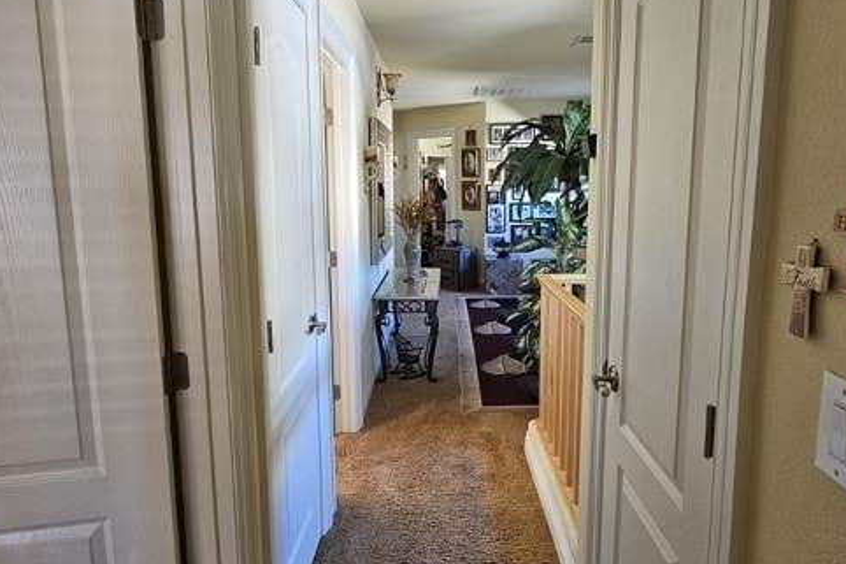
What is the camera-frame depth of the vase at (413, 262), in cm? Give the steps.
Edge pixels: (410, 237), (414, 288)
True size parallel to the image plane ~ 42.0 cm
Apparent size = sqrt((414 - 410)**2 + (288 - 237)**2) = 51 px
Focal length ~ 530 px
Depth = focal length * true size / apparent size = 530 * 42.0 / 51 = 436.5 cm
